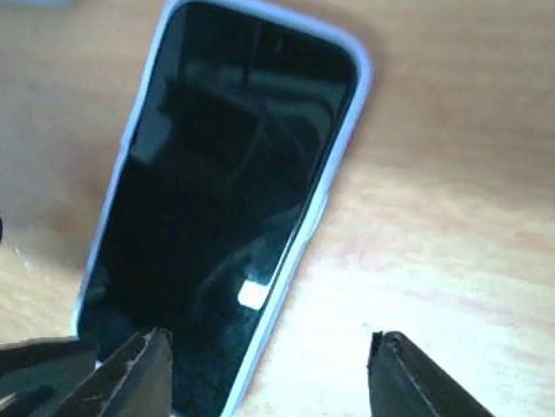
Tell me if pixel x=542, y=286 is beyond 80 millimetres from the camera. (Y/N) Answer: Y
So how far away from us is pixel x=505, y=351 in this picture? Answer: around 172 millimetres
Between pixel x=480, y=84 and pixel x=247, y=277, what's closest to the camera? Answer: pixel x=480, y=84
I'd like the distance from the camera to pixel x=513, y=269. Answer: around 168 millimetres
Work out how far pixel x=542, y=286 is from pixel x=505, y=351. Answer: around 24 millimetres
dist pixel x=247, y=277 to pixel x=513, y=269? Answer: around 86 millimetres
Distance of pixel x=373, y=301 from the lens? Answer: around 184 millimetres
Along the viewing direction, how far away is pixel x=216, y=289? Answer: around 191 millimetres
